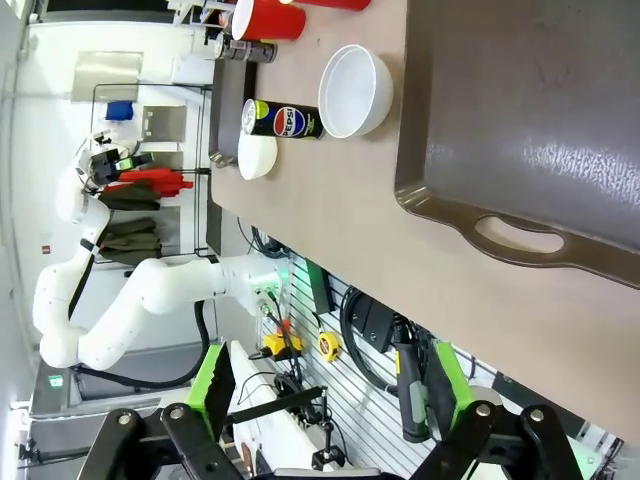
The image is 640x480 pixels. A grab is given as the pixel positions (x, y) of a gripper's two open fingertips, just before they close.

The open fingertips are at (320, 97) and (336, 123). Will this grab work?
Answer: No

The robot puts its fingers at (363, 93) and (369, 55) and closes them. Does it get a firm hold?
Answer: No

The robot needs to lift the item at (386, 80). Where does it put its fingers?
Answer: [[341, 147], [361, 114]]

